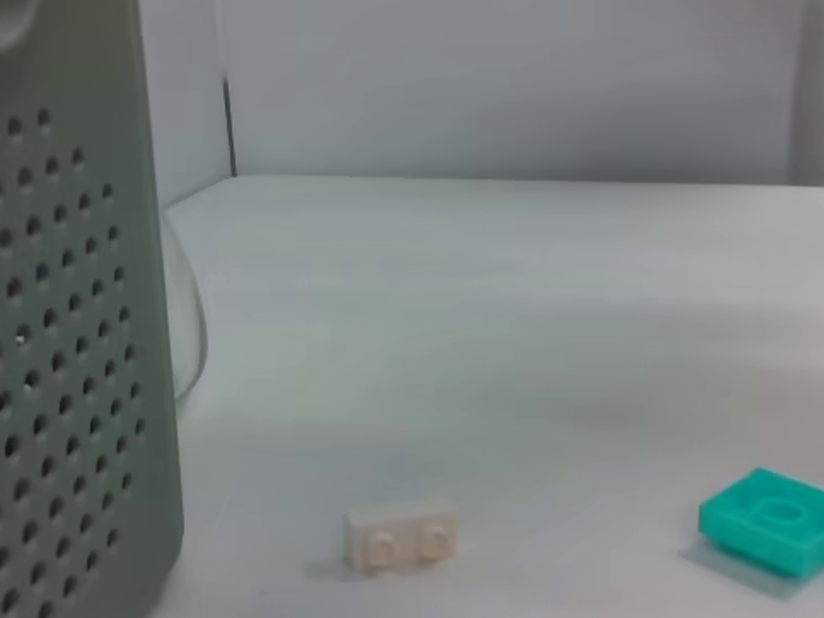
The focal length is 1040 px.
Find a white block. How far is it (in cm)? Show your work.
Pixel: (403, 538)
Endpoints: (347, 545), (458, 531)
Span in pixels = sqrt((458 - 347)**2 + (545 - 531)**2) = 112 px
Real span ~ 3.3 cm
Distance from the camera = focal length * real span / span in pixels = 1040 * 3.3 / 112 = 30.6 cm
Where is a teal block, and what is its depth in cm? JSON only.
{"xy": [770, 519], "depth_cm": 29.2}
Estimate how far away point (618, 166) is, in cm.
72.4
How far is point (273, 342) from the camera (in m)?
0.475
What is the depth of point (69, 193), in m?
0.224
